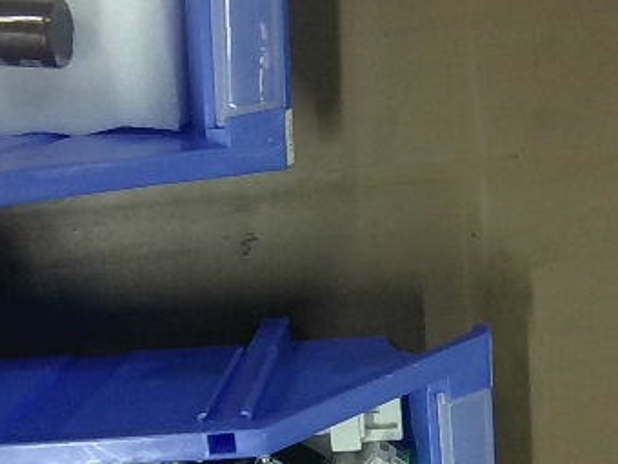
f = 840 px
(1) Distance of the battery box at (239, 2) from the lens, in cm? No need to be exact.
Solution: 35 cm
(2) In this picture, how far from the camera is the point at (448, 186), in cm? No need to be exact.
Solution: 42 cm
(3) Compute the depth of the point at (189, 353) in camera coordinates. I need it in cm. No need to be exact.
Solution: 44 cm
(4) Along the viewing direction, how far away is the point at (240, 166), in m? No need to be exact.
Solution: 0.37 m
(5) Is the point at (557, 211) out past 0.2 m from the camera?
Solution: Yes
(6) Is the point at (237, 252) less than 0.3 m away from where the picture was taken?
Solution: No
